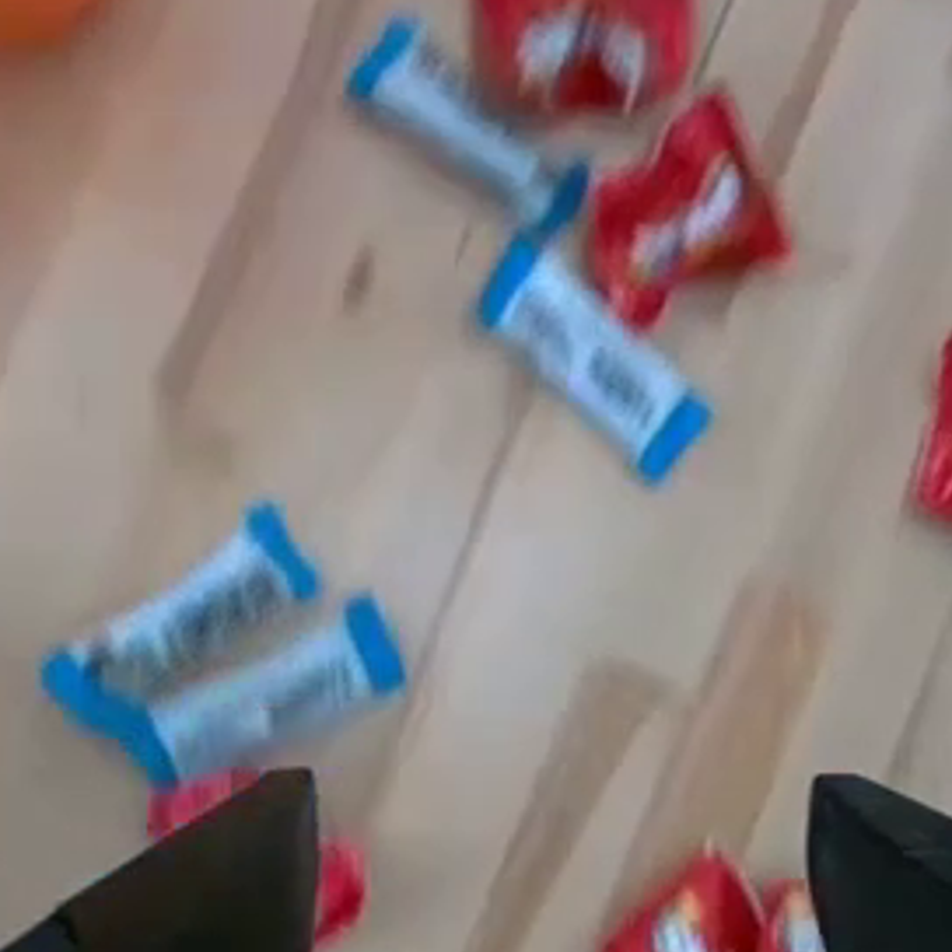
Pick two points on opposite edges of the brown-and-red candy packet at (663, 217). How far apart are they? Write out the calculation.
Real span ≈ 6.8 cm
Edges: (586, 256), (758, 170)
Span in pixels = √((758 - 586)² + (256 - 170)²) = 192 px
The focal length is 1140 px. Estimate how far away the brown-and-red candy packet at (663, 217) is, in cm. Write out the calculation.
Depth = focal length × real span / span in pixels = 1140 × 6.8 / 192 = 40.4 cm
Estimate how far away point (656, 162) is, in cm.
39.9
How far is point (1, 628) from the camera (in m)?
0.37
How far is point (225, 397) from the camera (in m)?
0.38
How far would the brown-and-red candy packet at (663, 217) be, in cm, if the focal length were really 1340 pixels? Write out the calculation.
Depth = focal length × real span / span in pixels = 1340 × 6.8 / 192 = 47.5 cm
